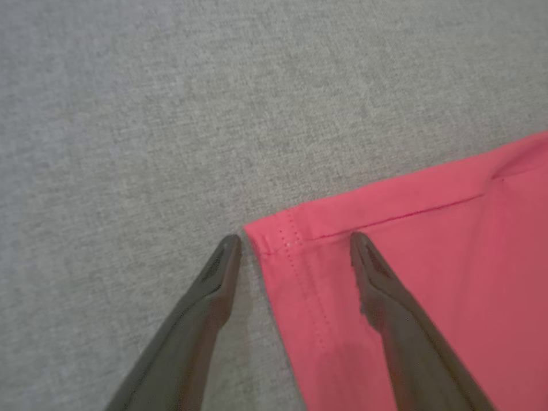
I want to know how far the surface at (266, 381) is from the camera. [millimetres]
about 94 millimeters
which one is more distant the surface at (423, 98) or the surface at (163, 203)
the surface at (423, 98)
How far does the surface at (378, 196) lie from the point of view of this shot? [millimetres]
about 107 millimeters
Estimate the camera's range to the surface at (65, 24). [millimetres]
about 107 millimeters
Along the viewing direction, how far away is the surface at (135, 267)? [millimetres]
about 94 millimeters
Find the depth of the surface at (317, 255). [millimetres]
about 101 millimeters
